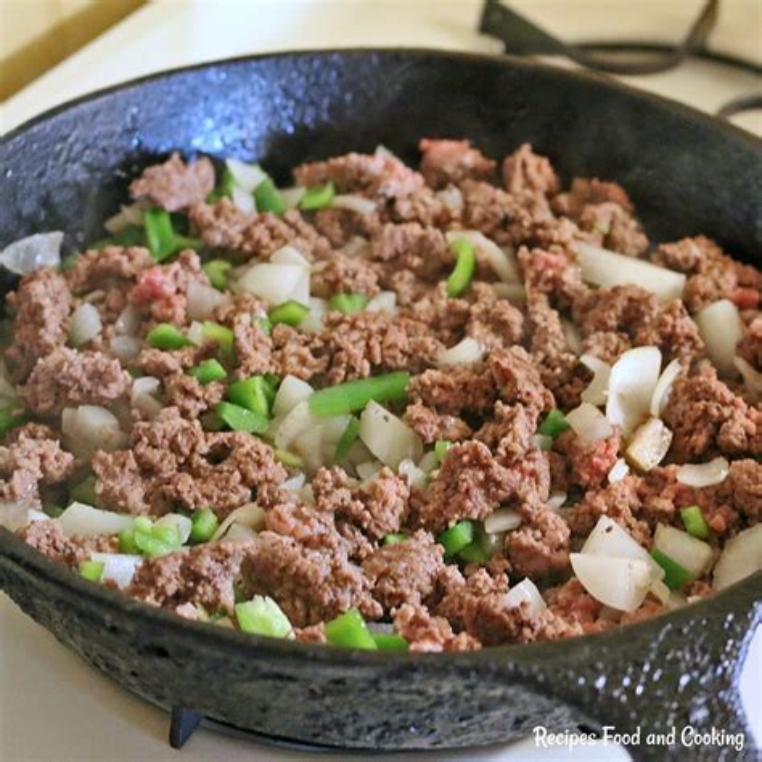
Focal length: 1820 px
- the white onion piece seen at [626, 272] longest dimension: 0.040 meters
